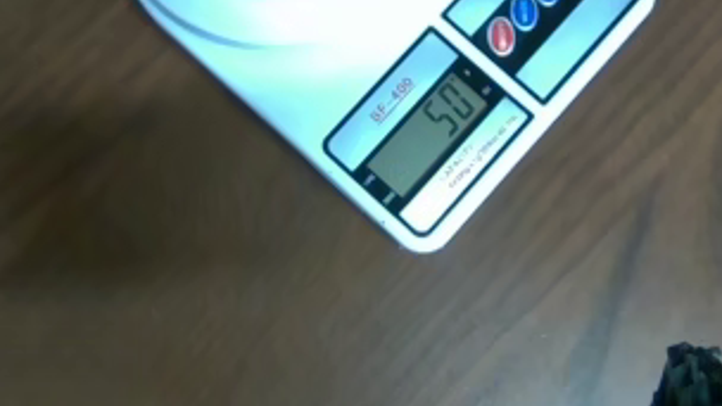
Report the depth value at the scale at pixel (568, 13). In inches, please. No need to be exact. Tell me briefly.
Roughly 12 inches from the viewpoint.
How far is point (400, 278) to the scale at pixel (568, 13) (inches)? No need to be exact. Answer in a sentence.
I'd say 5 inches.
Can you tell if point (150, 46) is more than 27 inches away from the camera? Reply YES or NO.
NO
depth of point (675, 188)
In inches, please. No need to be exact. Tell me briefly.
Roughly 13 inches.
